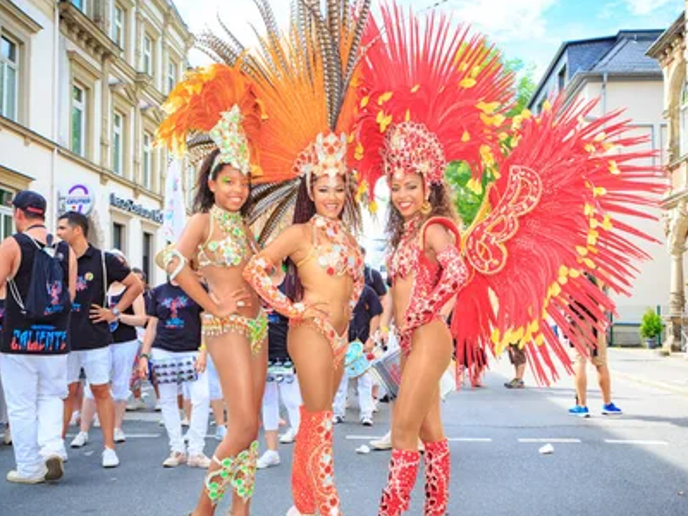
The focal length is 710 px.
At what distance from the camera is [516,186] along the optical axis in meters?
3.83

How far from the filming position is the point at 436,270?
11.6 feet

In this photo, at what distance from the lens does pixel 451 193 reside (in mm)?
3787

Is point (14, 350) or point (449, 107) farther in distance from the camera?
point (14, 350)

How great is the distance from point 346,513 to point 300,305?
1.62m

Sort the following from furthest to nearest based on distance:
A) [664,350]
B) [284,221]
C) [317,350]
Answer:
1. [664,350]
2. [284,221]
3. [317,350]

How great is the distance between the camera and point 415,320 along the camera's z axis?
3.49m

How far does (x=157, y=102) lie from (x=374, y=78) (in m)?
25.4

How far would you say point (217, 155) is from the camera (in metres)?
3.77

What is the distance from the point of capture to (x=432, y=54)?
381 cm

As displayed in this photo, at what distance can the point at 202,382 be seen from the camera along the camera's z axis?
19.8 feet

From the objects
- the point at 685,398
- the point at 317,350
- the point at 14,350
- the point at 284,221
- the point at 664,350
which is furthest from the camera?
the point at 664,350

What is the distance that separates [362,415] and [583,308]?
4.68 metres

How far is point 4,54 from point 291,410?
15.4m

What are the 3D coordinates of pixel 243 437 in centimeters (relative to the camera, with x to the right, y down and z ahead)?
(-50, 90, 356)

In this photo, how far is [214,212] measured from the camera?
12.2 feet

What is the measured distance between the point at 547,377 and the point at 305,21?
2.37 m

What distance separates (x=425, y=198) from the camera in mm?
3653

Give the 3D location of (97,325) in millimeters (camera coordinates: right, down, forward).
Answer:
(-2121, 587, 6165)

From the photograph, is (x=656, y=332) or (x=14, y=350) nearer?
(x=14, y=350)

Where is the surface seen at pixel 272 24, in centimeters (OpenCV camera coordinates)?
(-38, -125, 388)

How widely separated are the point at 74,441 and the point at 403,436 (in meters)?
4.48

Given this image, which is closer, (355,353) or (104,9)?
(355,353)
